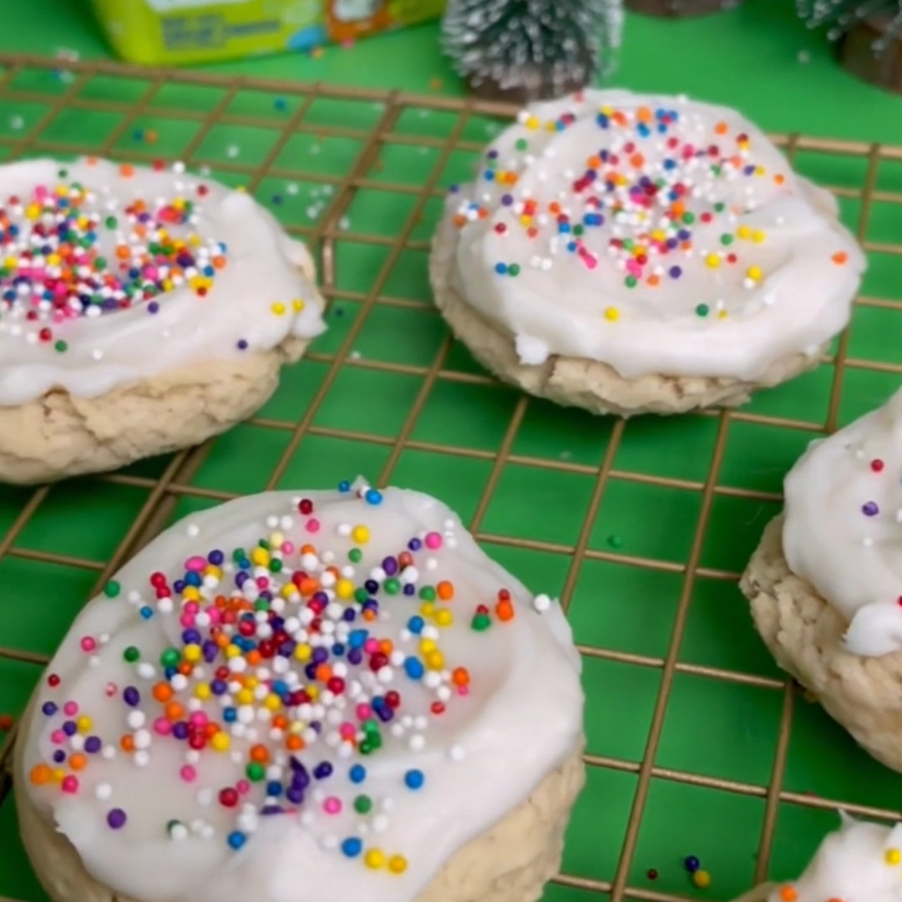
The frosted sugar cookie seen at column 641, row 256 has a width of 66 mm.
